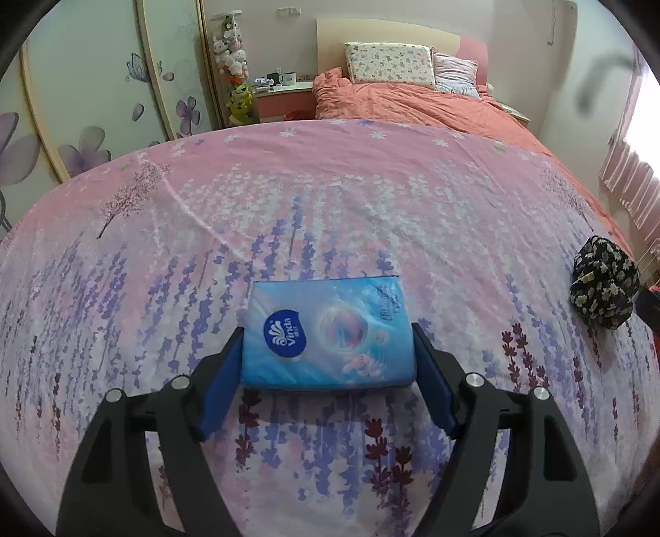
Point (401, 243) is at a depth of 15.9 cm.
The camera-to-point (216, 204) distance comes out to 19.0 cm.
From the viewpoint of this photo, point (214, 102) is 159.1 cm away.
